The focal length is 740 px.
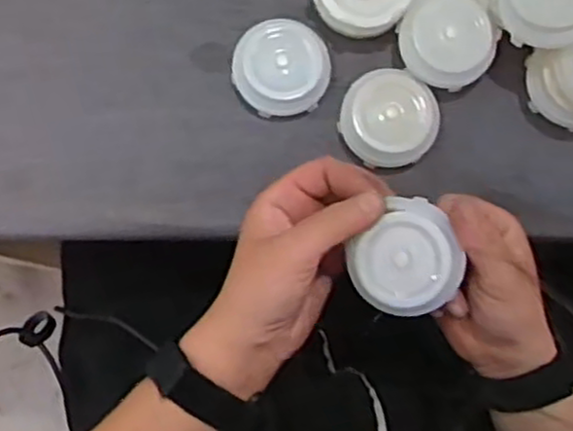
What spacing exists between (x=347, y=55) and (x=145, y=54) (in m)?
0.12

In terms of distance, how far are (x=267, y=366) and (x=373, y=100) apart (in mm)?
170

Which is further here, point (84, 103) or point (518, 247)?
point (84, 103)

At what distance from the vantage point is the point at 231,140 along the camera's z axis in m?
0.46

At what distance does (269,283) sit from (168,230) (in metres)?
0.10

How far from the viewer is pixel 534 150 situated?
472mm

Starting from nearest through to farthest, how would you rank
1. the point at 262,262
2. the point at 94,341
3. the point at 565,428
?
the point at 262,262 → the point at 565,428 → the point at 94,341

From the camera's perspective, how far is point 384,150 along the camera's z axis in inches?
17.53

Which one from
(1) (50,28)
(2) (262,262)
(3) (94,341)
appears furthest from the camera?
(3) (94,341)

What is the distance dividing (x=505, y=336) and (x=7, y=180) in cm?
29.9

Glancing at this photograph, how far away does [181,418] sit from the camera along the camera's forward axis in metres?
0.38

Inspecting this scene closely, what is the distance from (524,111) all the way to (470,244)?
0.462 feet

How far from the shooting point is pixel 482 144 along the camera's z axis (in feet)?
1.54

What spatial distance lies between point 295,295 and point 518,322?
0.12 metres

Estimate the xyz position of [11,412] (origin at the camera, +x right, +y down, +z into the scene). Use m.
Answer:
(-0.416, 0.297, 1.129)

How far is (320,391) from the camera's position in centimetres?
50.3

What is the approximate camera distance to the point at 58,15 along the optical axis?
45.5cm

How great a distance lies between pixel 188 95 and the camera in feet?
1.51

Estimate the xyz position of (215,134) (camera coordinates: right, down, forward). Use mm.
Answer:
(-43, -49, 456)

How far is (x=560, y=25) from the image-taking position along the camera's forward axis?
0.43m

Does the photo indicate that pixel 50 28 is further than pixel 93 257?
No

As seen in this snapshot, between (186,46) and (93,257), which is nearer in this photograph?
(186,46)

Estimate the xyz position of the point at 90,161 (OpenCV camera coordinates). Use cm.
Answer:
(-11.7, -3.2, 44.8)
